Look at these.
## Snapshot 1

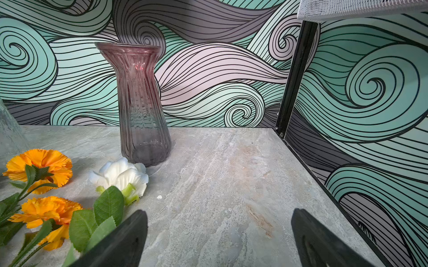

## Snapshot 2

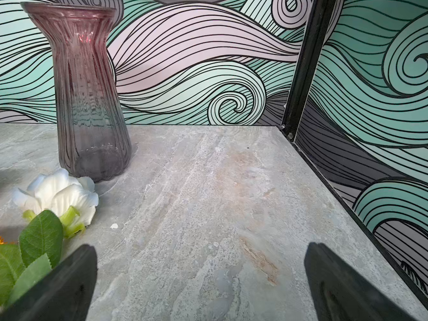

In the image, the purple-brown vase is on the left.
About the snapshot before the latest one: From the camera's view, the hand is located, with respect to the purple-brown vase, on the right.
